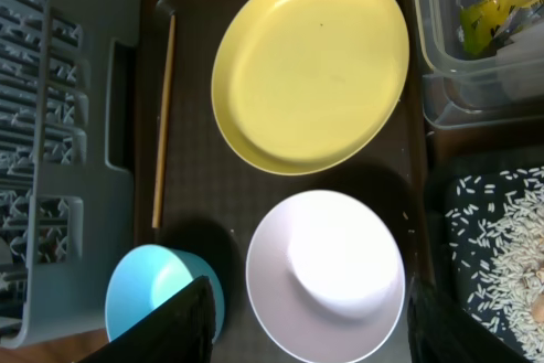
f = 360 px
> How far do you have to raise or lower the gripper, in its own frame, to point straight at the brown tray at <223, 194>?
3.5 inches down
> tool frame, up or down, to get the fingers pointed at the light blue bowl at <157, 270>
down
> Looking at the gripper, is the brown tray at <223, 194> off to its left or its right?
left
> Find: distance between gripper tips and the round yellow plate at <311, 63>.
10.4 inches
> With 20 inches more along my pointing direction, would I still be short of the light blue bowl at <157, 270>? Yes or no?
no
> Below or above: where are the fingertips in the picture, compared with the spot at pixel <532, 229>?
below
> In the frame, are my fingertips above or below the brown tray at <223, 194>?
below
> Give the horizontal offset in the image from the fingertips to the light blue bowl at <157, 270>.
5.9 inches to the left
